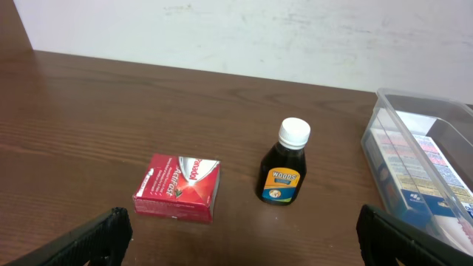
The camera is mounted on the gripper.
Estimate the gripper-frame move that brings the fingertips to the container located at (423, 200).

21.3 centimetres to the right / 11.7 centimetres down / 14.2 centimetres forward

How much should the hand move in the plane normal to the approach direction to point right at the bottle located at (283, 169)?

5.0 centimetres to the right / 7.8 centimetres down

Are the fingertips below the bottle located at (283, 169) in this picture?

Yes

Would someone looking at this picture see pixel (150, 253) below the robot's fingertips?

Yes

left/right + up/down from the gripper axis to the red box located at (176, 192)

6.7 centimetres to the left / 10.0 centimetres down

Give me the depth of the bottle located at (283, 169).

Approximately 26.2 centimetres

